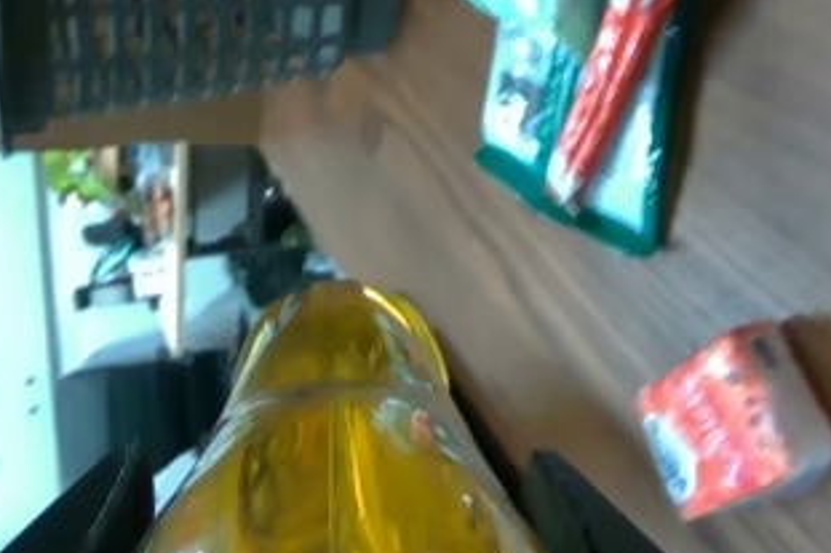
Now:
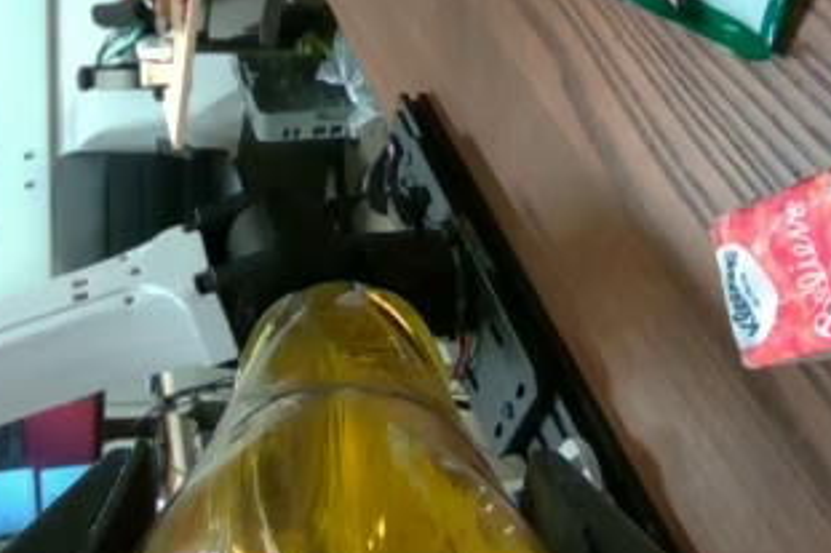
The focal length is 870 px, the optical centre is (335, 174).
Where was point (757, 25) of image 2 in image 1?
[638, 227]
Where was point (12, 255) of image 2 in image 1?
[20, 486]
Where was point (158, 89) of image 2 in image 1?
[153, 299]
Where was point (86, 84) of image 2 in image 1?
[82, 304]
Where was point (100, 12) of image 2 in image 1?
[90, 232]
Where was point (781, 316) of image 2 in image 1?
[699, 472]
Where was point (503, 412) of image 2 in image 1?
out of view
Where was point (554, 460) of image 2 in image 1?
on the gripper
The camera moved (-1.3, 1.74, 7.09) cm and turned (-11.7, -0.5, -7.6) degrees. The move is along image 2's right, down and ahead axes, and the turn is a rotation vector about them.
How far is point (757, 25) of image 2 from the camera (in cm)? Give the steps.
Match in image 1: (638, 227)
Lens distortion: small
Corrected for the turn = (638, 227) rotated by (11.7, 0.5, 7.6) degrees = (650, 90)
Disparity in x = 650 - 757 = -107 px
Pixels from centre = 650 - 335 = 315 px
Depth = (focal length · move right - pixels from centre · move ahead) / disparity = (870 · (-1.3) - 315 · 7.09) / (-107) = (-1131 - 2233.35) / (-107) = -3364.35 / (-107) = 31.4 cm
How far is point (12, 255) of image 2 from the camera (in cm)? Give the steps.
Match in image 1: (20, 486)
Lens distortion: small
Corrected for the turn = (20, 486) rotated by (11.7, 0.5, 7.6) degrees = (17, 256)
Disparity in x = 17 - 12 = 5 px, too small to triangulate
Depth ≈ 320.0 cm
